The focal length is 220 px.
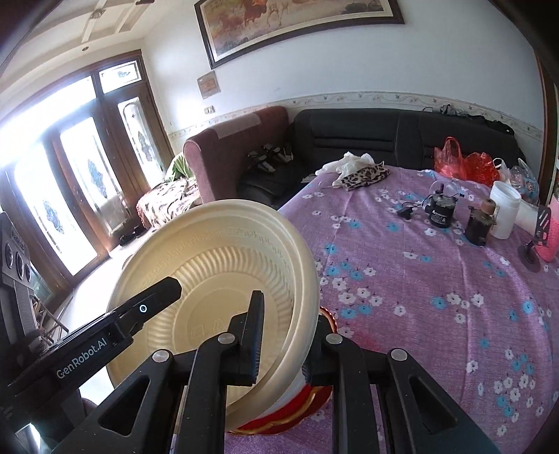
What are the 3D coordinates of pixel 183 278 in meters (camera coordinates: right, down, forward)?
(-0.077, 0.032, 0.166)

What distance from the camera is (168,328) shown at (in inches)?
5.89

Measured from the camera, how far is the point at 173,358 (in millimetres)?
66

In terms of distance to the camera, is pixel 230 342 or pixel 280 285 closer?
pixel 230 342

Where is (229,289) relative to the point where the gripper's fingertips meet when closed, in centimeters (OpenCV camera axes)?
(-3.7, 0.0, 2.7)

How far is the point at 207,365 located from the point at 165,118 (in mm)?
3500

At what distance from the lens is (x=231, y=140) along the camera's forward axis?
1257 mm

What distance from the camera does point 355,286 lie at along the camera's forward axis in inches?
12.25

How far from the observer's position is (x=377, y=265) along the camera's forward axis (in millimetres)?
329

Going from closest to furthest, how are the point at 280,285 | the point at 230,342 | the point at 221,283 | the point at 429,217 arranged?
1. the point at 230,342
2. the point at 280,285
3. the point at 221,283
4. the point at 429,217

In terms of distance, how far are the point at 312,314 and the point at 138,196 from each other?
3215 millimetres

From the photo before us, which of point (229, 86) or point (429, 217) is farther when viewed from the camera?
point (229, 86)

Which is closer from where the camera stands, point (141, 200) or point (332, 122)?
point (332, 122)

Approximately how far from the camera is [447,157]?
757mm

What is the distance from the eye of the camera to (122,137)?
6.856 ft

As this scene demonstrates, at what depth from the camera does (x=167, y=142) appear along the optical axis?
8.919 feet

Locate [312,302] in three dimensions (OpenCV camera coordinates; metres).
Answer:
(0.014, 0.025, 0.082)

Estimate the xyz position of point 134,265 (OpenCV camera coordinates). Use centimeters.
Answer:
(-11.1, 1.9, 14.2)

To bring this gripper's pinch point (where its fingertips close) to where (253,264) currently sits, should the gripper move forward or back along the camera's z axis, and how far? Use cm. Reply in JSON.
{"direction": "forward", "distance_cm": 2.1}

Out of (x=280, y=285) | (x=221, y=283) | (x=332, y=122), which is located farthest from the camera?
(x=332, y=122)

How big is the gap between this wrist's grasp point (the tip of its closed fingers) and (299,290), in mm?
47

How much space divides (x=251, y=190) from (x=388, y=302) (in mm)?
1221

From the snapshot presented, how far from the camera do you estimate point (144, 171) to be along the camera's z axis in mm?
2559

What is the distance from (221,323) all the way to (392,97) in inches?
68.57

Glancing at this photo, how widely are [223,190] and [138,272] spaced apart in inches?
50.71

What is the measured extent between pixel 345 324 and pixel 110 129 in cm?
320.7

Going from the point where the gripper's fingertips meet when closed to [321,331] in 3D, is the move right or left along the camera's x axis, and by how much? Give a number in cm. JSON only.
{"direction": "right", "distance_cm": 1.8}
